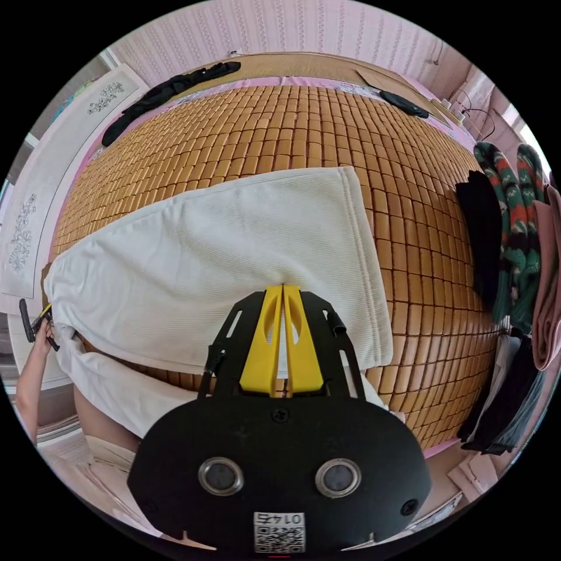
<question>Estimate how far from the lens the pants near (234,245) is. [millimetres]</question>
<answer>Its depth is about 155 millimetres.</answer>
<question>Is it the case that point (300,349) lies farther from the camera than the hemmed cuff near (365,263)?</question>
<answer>No.</answer>
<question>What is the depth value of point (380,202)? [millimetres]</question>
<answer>Its depth is about 170 millimetres.</answer>
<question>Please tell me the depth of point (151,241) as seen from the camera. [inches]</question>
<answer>Its depth is about 7 inches.</answer>
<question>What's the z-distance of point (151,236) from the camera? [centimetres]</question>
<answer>17 centimetres.</answer>
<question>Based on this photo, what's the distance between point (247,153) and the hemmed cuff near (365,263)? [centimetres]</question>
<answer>That's roughly 22 centimetres.</answer>
